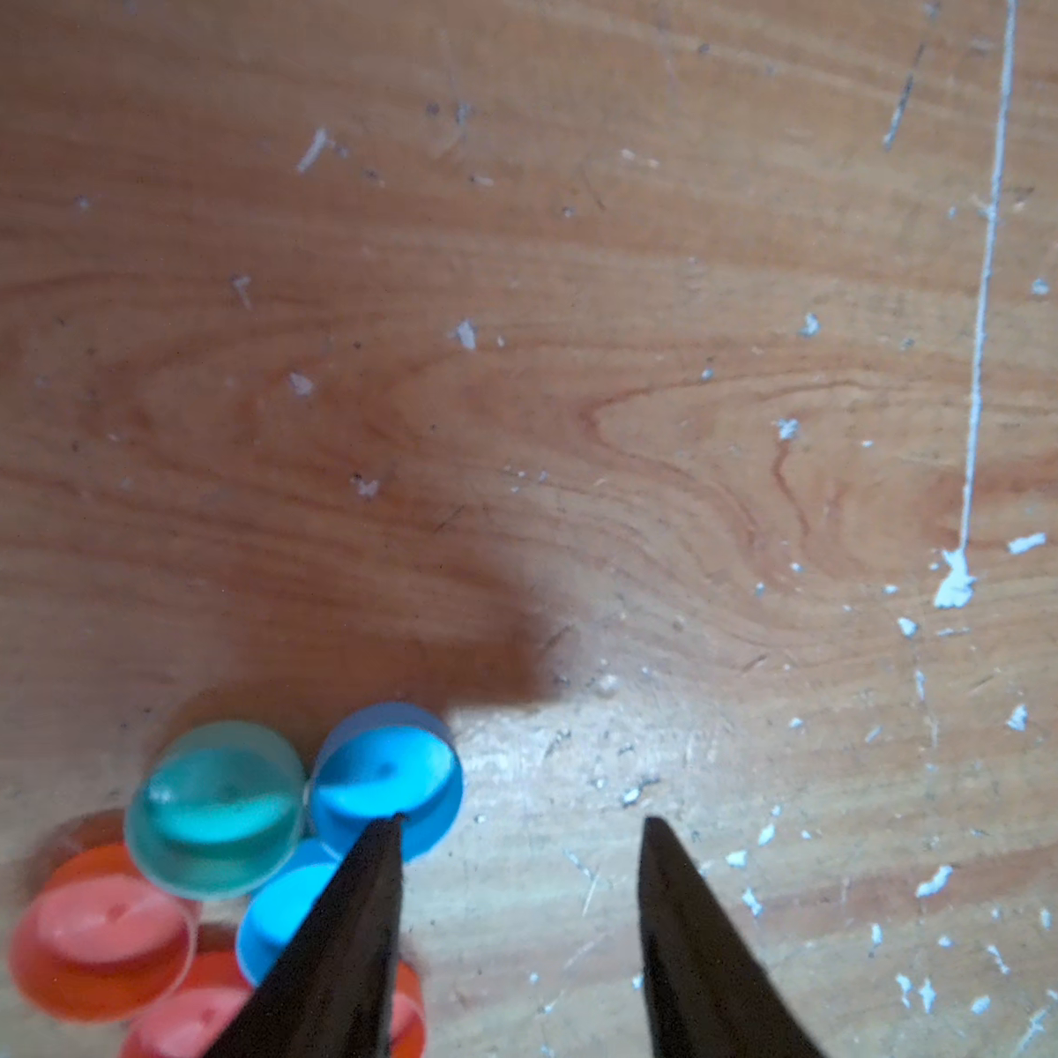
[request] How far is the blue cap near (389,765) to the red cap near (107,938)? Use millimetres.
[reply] 53 mm
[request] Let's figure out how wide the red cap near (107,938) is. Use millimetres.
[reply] 26 mm
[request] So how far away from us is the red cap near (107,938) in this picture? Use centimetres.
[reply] 9.9 cm
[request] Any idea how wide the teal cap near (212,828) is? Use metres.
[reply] 0.026 m
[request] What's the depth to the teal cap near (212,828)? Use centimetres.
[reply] 9.7 cm
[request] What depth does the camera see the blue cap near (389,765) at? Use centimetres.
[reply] 10.4 cm
